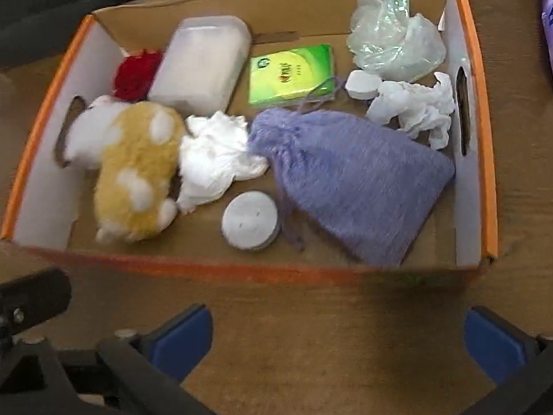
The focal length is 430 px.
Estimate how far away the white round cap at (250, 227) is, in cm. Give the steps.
True size ≈ 4.0 cm
Opposite edges: (250, 191), (250, 250)
Apparent size = 250 - 191 = 59 px
Depth = focal length * true size / apparent size = 430 * 4.0 / 59 = 29.2 cm
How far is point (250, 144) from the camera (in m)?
0.26
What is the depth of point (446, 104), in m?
0.28
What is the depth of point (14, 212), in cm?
24.1
